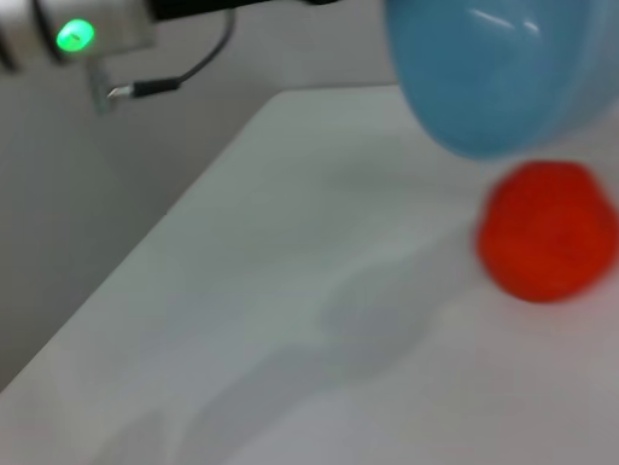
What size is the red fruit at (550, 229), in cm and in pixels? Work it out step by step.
Real size ~ 7.5 cm
Opposite edges: (489, 271), (603, 194)
Size in the image = sqrt((603 - 489)**2 + (271 - 194)**2) = 138 px
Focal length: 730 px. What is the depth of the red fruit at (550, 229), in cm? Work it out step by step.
Depth = focal length * real size / size in the image = 730 * 7.5 / 138 = 39.7 cm
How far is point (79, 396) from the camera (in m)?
0.67
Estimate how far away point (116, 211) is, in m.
1.22
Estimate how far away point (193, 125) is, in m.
1.04
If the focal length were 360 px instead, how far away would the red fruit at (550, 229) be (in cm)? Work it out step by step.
Depth = focal length * real size / size in the image = 360 * 7.5 / 138 = 19.6 cm
